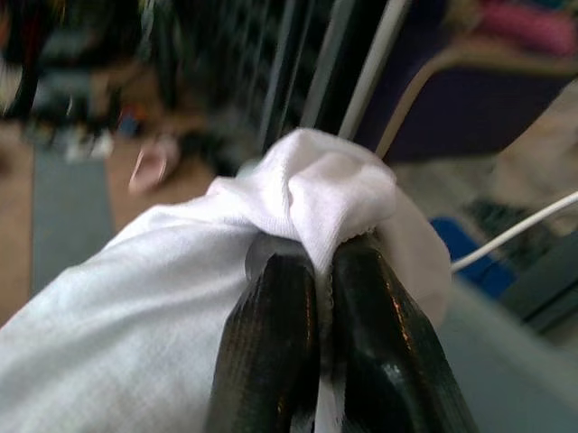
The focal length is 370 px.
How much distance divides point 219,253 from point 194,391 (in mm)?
35

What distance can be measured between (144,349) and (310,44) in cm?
94.5

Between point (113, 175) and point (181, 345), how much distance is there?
1088mm

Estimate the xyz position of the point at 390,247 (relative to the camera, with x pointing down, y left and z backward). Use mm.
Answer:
(9, -25, -90)

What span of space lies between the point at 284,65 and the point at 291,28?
9.0 cm

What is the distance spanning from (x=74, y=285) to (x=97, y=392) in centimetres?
3.3

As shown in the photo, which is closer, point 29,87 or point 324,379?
point 324,379

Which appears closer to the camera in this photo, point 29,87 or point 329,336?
point 329,336

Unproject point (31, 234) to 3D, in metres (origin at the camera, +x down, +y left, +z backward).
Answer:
(0.054, 0.630, -0.891)

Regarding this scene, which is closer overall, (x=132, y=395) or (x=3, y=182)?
(x=132, y=395)

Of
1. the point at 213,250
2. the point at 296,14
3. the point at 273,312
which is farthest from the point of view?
the point at 296,14

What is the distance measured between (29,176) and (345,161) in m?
1.162

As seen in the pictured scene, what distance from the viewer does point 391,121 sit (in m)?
1.026

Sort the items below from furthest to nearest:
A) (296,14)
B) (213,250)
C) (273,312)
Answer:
(296,14) → (213,250) → (273,312)

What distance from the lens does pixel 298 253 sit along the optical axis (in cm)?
7.3

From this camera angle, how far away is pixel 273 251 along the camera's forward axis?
8.0 centimetres

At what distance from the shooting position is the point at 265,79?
1.069m

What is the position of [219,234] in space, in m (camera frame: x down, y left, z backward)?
(0.006, 0.019, -0.102)

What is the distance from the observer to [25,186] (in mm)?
975

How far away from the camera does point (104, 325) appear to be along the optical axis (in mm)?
92

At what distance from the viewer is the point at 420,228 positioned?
11.4 cm

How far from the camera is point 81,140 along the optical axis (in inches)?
43.17

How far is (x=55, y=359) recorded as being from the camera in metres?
0.087
